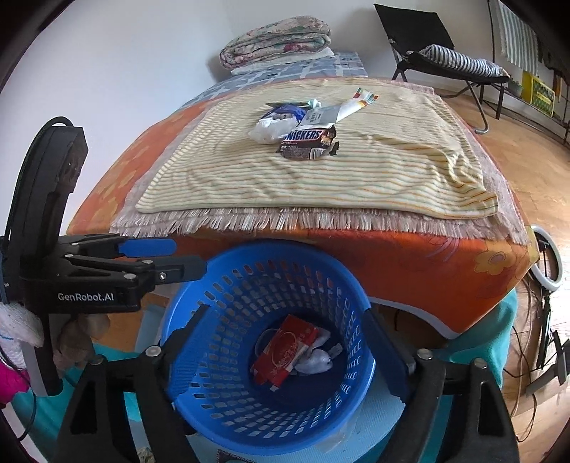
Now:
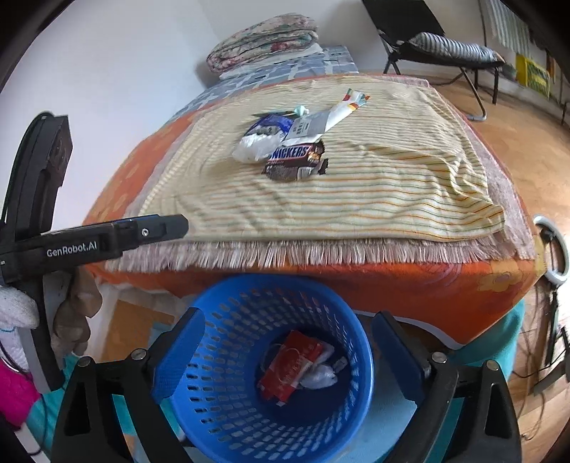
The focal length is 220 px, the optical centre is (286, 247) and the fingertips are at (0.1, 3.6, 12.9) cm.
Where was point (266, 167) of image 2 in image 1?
[280, 147]
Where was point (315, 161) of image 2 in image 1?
[327, 143]
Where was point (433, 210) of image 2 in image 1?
[433, 192]
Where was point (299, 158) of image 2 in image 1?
[312, 140]
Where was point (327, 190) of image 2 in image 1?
[337, 169]
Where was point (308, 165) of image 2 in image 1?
[320, 146]
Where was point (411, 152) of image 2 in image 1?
[414, 143]
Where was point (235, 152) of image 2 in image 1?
[251, 132]
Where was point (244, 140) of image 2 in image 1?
[262, 122]
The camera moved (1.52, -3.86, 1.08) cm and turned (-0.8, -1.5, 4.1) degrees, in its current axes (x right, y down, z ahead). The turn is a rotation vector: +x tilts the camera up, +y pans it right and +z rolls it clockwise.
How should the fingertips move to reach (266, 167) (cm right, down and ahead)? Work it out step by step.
Same point in image 1: (280, 147)
Lens distortion: too large to triangulate
Estimated depth ≈ 26.5 cm
Right of the camera ≈ -2.6 cm
Down from the camera ≈ -10.2 cm
Offset = (right, down, depth) − fingertips = (-2.6, -10.2, 26.5) − (0.1, 3.6, 12.9) = (-2.7, -13.8, 13.6) cm
Would closing now pinch that exact spot? no
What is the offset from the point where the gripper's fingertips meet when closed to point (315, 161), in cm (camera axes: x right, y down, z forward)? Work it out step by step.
Same point in image 1: (327, 143)
Lens distortion: too large to triangulate
Estimated depth ≈ 24.1 cm
Right of the camera ≈ 3.4 cm
Down from the camera ≈ -10.1 cm
Offset = (right, down, depth) − fingertips = (3.4, -10.1, 24.1) − (0.1, 3.6, 12.9) = (3.3, -13.7, 11.2) cm
Would closing now pinch that exact spot? no
